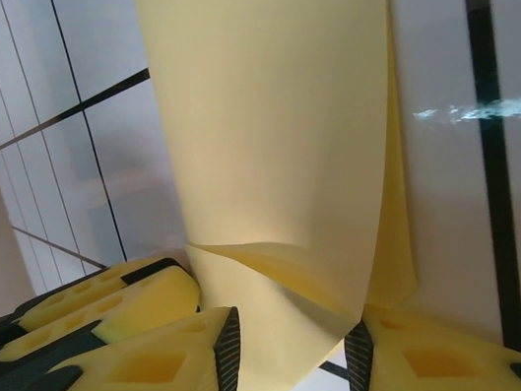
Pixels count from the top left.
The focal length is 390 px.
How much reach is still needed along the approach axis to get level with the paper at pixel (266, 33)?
0.035 meters
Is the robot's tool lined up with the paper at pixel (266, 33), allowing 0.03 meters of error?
nope
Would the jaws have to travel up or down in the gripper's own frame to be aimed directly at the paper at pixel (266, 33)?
up
